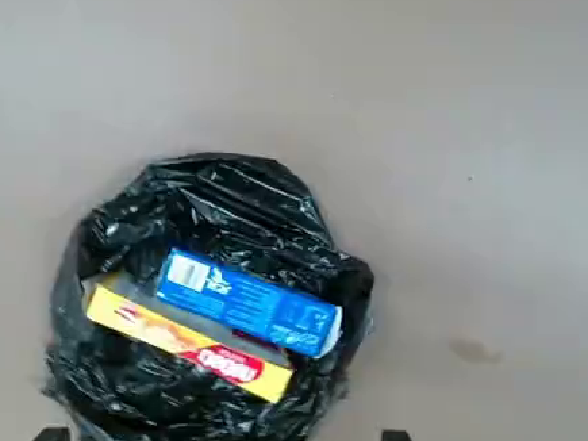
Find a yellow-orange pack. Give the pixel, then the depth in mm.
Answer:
[187,342], 472 mm

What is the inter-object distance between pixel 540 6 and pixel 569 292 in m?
0.307

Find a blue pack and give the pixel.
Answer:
[246, 298]

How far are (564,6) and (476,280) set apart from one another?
29.3 centimetres

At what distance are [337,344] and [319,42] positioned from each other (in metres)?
0.307

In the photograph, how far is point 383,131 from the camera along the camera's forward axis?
0.567 m

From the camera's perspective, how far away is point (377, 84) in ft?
1.840

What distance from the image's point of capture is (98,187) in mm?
545

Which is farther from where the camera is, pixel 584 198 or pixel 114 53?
pixel 584 198

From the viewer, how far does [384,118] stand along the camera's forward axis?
565 millimetres

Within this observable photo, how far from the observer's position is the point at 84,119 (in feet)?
1.760

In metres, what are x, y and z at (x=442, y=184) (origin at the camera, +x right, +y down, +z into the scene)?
(0.158, -0.037, 0.579)

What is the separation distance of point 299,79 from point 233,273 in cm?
21.1

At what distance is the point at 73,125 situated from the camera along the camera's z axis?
53.6cm

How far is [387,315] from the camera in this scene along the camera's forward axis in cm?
59.1

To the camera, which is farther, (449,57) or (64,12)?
(449,57)

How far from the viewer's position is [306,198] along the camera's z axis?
0.534 metres

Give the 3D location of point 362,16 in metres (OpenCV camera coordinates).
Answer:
(0.068, -0.203, 0.552)
